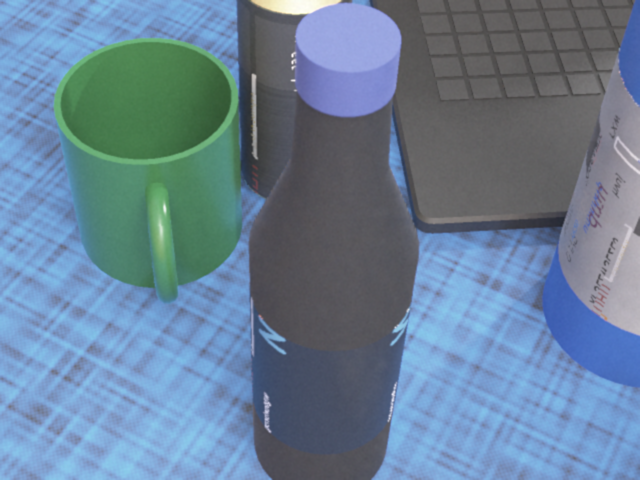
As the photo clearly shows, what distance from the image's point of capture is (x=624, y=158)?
1.406 ft

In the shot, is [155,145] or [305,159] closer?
[305,159]

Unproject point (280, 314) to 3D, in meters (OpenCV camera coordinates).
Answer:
(-0.014, 0.026, 0.378)

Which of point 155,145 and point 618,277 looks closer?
point 618,277

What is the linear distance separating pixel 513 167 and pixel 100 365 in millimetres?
238

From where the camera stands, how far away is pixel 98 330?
1.720 ft

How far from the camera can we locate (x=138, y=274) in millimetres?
533

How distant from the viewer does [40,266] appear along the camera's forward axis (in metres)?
0.55

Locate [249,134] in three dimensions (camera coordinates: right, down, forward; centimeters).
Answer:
(-3.5, -5.3, 54.8)

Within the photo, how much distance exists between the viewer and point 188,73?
53.4 cm

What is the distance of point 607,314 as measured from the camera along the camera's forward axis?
48.5 centimetres

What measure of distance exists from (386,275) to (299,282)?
0.03 metres

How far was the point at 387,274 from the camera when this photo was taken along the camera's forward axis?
1.199 feet

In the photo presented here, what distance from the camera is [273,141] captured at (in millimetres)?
539

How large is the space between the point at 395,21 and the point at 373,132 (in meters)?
0.35

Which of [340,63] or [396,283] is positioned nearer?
[340,63]
